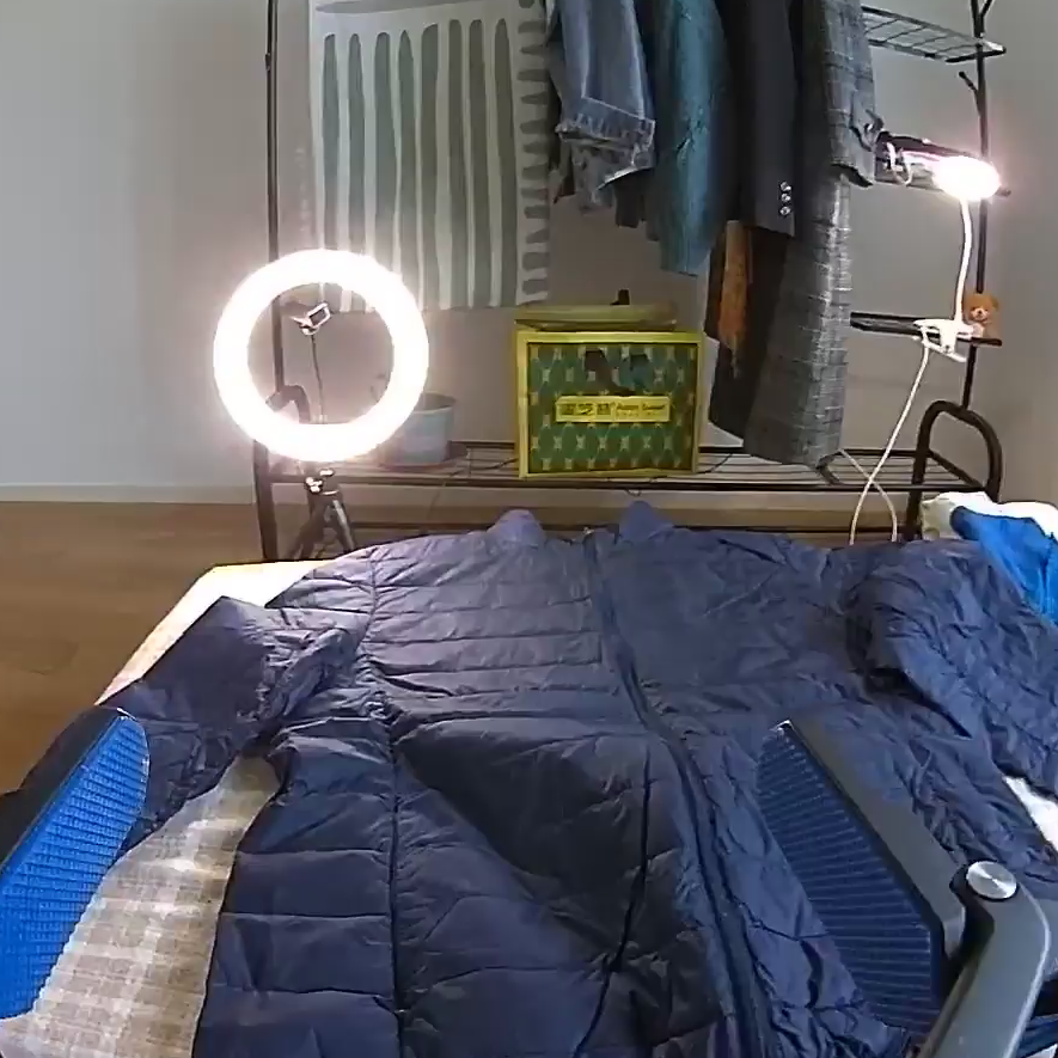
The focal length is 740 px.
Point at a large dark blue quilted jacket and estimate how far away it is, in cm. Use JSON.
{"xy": [512, 923], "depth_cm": 37.2}
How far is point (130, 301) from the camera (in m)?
1.785
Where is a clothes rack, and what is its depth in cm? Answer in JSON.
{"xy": [485, 464], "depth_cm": 143.9}
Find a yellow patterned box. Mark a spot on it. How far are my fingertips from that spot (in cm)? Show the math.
Where the fingertips would meet: pixel (444, 705), depth ≈ 13.1 cm
Yellow patterned box: pixel (611, 404), depth ≈ 128.4 cm
Forward = object depth - fingertip depth = 128.4 - 13.1 = 115.3 cm
Right of the fingertips ≈ 29.6 cm
Down from the fingertips ≈ -23.1 cm
Straight-line distance = √(forward² + right² + down²) = √(115.3² + 29.6² + (-23.1)²) = 121.3 cm
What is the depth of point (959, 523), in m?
0.661
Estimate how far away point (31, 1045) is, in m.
0.292
